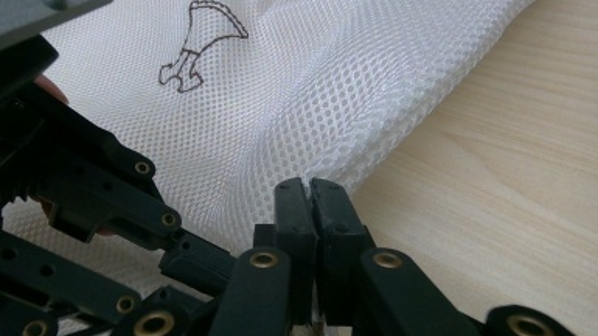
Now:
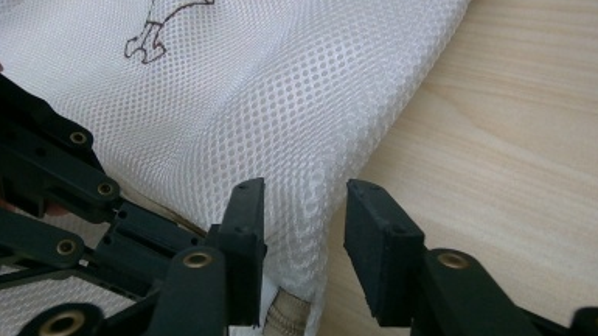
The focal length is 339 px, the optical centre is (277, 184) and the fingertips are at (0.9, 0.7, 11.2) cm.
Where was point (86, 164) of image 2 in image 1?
[148, 195]
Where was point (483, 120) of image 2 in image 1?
[507, 175]
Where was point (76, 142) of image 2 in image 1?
[141, 172]
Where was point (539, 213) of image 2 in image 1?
[559, 272]
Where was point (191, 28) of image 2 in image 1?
[228, 61]
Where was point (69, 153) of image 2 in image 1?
[131, 184]
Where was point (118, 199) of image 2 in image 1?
[180, 230]
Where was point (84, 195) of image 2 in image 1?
[149, 226]
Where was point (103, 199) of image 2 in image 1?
[167, 230]
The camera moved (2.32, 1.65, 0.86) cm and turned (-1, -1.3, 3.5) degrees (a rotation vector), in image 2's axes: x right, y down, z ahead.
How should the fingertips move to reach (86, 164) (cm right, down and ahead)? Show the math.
In image 1: (148, 195)
Lens distortion: small
With the camera's turn undone = (148, 195) rotated by (1, 1.3, -3.5) degrees = (158, 197)
Shift in x = 158 - 86 = 72 px
Pixels from centre = 158 - 277 = -119 px
Depth = (focal length · move right - pixels from centre · move ahead) / shift = (339 · 2.32 - (-119) · 0.86) / 72 = (786.48 - (-102.34)) / 72 = 888.82 / 72 = 12.3 cm
Right of the camera = (x - centre x) · depth / focal length = (86 - 277) · 12.3 / 339 = -6.9 cm
Down from the camera = (y - centre y) · depth / focal length = (164 - 184) · 12.3 / 339 = -0.7 cm
From the fingertips = (right, down, depth) - fingertips = (-6.9, -0.7, 12.3) - (0.9, 0.7, 11.2) = (-7.8, -1.4, 1.1) cm
Between the fingers? no
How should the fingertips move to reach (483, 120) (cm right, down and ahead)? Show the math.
In image 1: (507, 175)
Lens distortion: small
With the camera's turn undone = (507, 175) rotated by (1, 1.3, -3.5) degrees = (517, 154)
Shift in x = 517 - 483 = 34 px
Pixels from centre = 517 - 277 = 240 px
Depth = (focal length · move right - pixels from centre · move ahead) / shift = (339 · 2.32 - 240 · 0.86) / 34 = (786.48 - 206.4) / 34 = 580.08 / 34 = 17.1 cm
Right of the camera = (x - centre x) · depth / focal length = (483 - 277) · 17.1 / 339 = 10.4 cm
Down from the camera = (y - centre y) · depth / focal length = (120 - 184) · 17.1 / 339 = -3.2 cm
From the fingertips = (right, down, depth) - fingertips = (10.4, -3.2, 17.1) - (0.9, 0.7, 11.2) = (9.5, -3.9, 5.9) cm
Between the fingers? no
